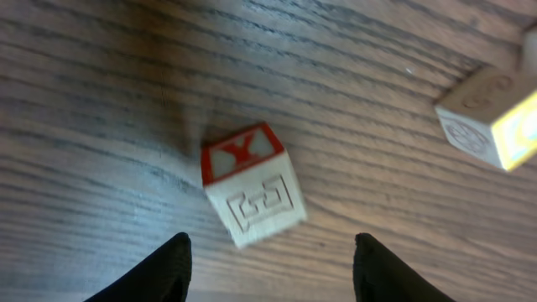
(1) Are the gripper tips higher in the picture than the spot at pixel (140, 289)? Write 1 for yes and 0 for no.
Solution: 1
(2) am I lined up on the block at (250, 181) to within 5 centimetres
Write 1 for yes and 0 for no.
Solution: 1
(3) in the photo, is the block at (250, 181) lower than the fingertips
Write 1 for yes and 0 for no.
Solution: 0
